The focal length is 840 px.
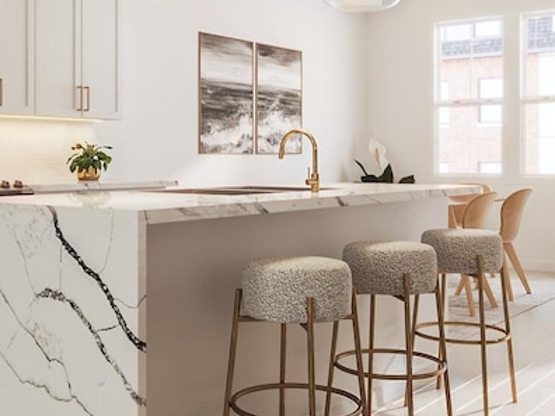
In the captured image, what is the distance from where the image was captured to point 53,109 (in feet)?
16.9

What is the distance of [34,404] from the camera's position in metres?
2.52

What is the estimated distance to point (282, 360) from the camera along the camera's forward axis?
300 centimetres

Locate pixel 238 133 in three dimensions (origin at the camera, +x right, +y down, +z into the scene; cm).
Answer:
(-34, -64, 714)

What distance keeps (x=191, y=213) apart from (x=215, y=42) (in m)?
4.67

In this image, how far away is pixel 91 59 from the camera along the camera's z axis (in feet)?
17.7

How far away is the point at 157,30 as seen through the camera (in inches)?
246

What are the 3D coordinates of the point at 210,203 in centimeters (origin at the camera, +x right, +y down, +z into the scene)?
(-20, -1, 247)

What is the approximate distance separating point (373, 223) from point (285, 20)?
4.29 metres

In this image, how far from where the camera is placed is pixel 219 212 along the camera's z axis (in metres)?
2.43

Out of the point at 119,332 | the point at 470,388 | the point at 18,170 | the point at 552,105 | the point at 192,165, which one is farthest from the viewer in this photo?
the point at 552,105

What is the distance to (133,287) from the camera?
2.23 meters

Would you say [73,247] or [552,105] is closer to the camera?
[73,247]

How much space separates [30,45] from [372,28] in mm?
4773

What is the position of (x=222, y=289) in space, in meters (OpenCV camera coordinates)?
(-0.19, 0.27, 2.87)

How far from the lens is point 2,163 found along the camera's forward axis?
201 inches

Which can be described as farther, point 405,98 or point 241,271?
point 405,98

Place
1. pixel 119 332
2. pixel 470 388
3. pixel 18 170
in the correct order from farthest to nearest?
pixel 18 170, pixel 470 388, pixel 119 332

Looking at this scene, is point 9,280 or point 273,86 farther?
point 273,86

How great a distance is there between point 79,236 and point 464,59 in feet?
21.9

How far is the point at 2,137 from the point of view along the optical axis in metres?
5.10

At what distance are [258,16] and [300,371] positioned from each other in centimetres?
463

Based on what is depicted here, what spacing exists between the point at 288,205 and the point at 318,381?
3.44 ft
